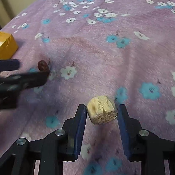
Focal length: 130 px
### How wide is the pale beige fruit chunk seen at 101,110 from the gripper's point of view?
around 26 mm

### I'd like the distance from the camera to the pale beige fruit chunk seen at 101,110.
around 108 mm

